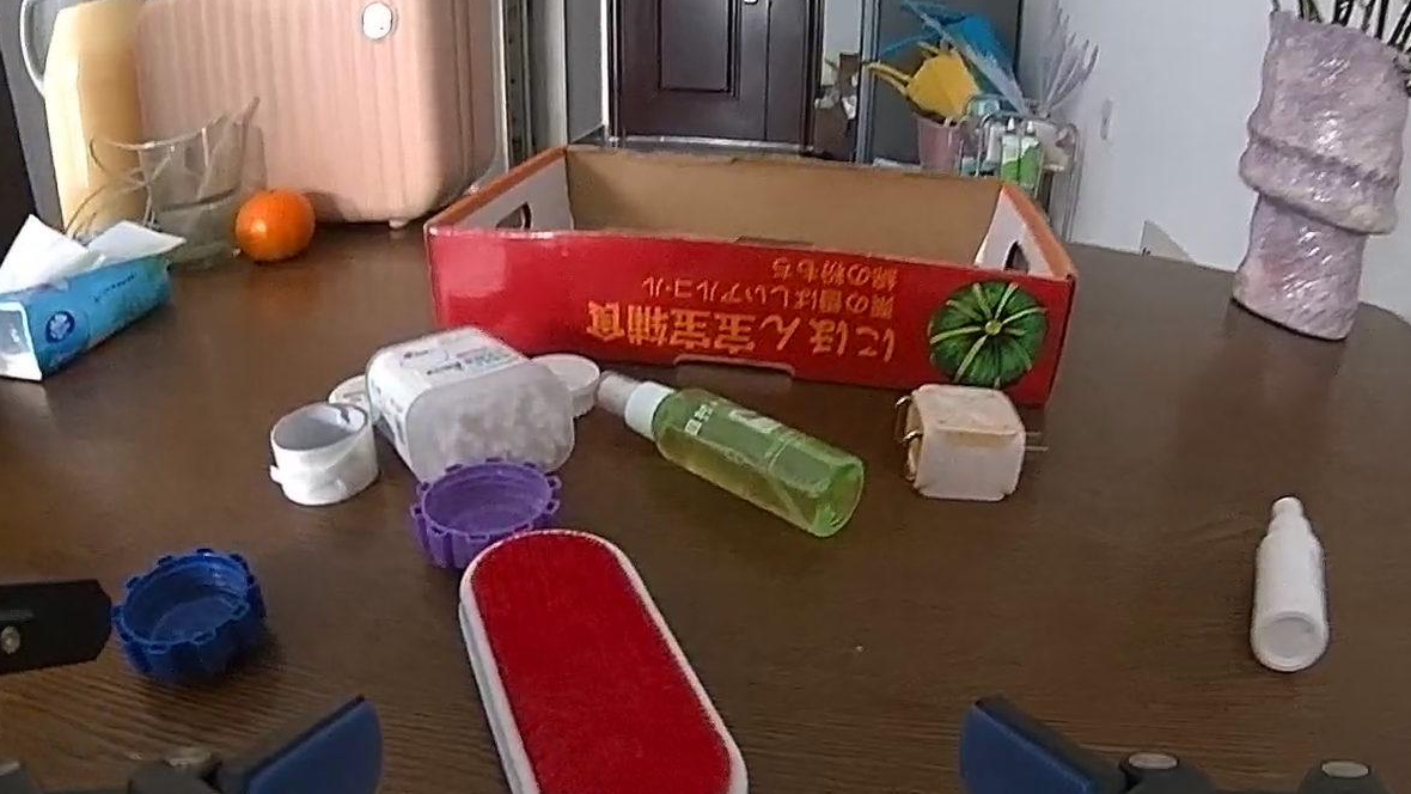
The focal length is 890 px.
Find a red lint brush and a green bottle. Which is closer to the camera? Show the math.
Red lint brush: pixel (627, 777), depth ≈ 20.3 cm
Green bottle: pixel (733, 447), depth ≈ 34.0 cm
Compare the depths: 20.3 < 34.0
Answer: red lint brush
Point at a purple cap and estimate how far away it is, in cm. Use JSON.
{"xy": [475, 507], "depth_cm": 32.3}
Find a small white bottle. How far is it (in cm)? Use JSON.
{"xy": [1292, 582], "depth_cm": 26.5}
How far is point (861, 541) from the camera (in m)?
0.331
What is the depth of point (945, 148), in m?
2.562
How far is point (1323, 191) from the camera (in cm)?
49.1
